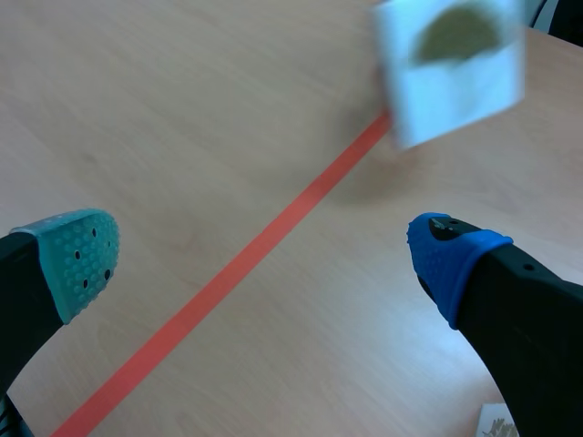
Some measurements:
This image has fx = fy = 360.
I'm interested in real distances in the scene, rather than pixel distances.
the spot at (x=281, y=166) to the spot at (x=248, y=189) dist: 4.4 cm
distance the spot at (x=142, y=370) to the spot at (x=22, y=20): 55.0 cm
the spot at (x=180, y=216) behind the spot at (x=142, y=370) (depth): 6.9 cm
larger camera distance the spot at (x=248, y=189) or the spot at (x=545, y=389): the spot at (x=248, y=189)
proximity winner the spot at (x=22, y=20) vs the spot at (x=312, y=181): the spot at (x=312, y=181)
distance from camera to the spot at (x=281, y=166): 37.7 cm
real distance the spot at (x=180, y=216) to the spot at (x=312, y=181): 13.6 cm
